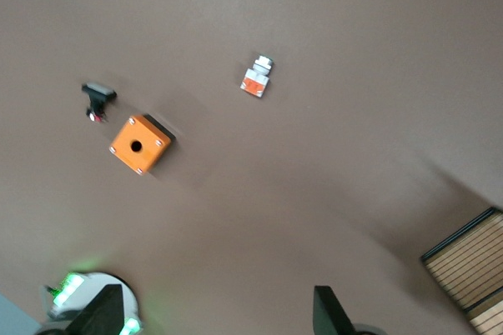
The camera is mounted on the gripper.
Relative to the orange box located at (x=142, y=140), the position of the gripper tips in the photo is lower.
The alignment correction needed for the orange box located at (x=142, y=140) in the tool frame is 155 millimetres to the left and 99 millimetres up.
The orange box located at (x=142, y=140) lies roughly 436 millimetres from the fingertips.
